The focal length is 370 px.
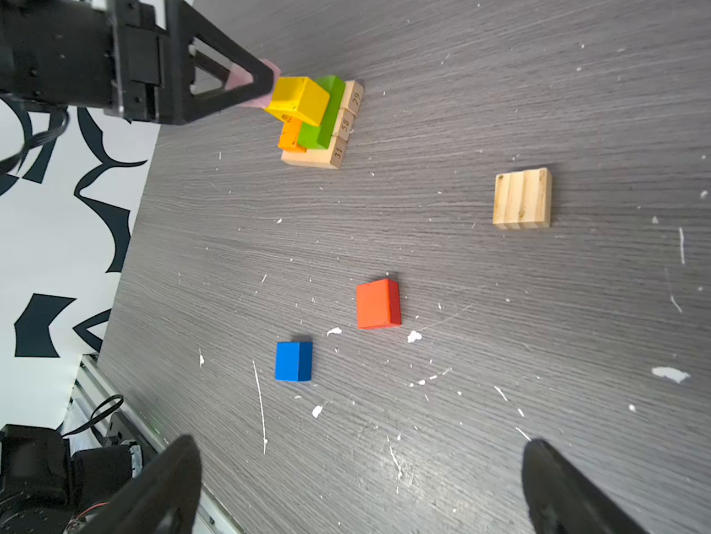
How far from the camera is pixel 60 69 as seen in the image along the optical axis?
205 millimetres

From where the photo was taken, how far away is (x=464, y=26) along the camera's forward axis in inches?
10.69

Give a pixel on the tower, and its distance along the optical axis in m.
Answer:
(317, 122), 0.307 m

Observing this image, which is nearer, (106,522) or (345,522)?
(106,522)

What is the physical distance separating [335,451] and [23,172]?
0.653 meters

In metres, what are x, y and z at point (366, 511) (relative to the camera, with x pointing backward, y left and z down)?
(-0.265, -0.008, 0.156)

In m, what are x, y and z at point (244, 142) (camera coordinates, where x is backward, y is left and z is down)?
(-0.471, 0.144, -0.151)

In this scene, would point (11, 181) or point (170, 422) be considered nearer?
point (170, 422)

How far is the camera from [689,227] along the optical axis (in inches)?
6.68

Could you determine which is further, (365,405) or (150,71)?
(365,405)

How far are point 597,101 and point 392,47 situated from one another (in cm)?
18.4

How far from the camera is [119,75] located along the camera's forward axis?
20.7 cm

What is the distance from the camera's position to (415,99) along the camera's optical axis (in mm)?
292

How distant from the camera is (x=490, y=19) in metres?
0.257

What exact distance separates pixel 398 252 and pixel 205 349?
0.283m

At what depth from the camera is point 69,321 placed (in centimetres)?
67.1

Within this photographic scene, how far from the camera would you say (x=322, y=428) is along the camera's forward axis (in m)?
0.304

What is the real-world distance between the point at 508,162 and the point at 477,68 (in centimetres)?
7.6
